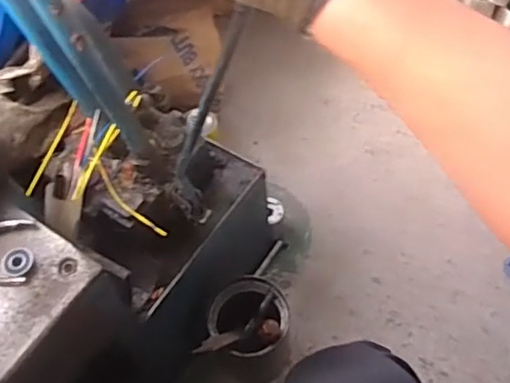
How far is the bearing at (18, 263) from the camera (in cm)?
62.1
